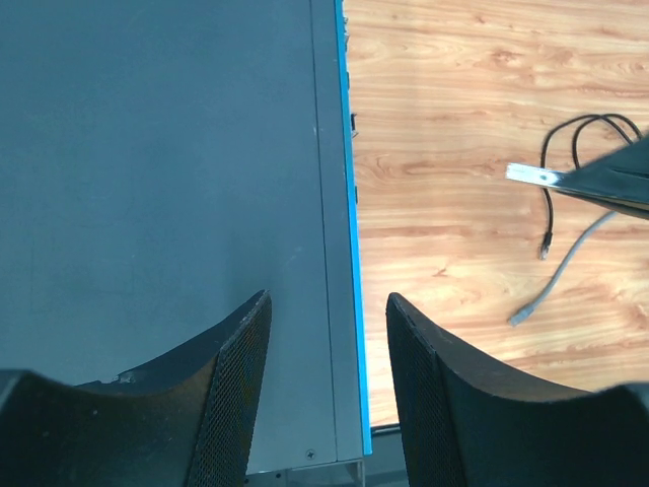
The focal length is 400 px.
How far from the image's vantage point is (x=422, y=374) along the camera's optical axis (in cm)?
9.4

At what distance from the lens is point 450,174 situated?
604mm

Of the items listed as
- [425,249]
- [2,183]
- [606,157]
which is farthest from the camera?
[425,249]

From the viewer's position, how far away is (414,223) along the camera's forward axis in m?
0.583

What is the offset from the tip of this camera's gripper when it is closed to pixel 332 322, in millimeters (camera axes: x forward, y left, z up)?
(75, -2, -22)

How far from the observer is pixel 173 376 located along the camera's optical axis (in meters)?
0.073

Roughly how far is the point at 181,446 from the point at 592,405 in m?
0.056

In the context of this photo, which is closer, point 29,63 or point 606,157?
point 29,63

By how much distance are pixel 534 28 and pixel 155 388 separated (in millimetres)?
814

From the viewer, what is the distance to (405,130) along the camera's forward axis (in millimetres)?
597

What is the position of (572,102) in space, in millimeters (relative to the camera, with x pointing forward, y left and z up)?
(665, -410, 244)

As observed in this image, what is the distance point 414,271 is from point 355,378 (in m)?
0.369

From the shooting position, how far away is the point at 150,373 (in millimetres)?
74

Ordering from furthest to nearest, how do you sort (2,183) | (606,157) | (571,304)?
(571,304) → (606,157) → (2,183)

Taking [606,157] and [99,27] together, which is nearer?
[99,27]

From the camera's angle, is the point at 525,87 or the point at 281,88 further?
the point at 525,87

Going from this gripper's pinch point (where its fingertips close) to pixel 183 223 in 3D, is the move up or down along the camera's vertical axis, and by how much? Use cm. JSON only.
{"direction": "up", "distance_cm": 3.3}

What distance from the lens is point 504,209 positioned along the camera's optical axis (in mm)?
616

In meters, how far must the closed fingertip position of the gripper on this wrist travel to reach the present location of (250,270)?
0.082

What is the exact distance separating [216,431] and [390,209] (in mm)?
519

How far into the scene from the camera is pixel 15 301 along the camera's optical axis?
7.60 inches

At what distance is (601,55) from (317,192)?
28.88 inches

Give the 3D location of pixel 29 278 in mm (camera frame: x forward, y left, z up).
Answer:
(196, 151, -16)

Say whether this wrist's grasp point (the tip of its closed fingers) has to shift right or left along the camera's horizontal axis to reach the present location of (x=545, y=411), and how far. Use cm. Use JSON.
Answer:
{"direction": "right", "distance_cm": 2.5}

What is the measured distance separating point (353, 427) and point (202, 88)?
0.210m

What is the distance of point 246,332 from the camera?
106mm

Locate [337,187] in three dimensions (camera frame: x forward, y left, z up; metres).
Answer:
(0.235, -0.003, 0.035)
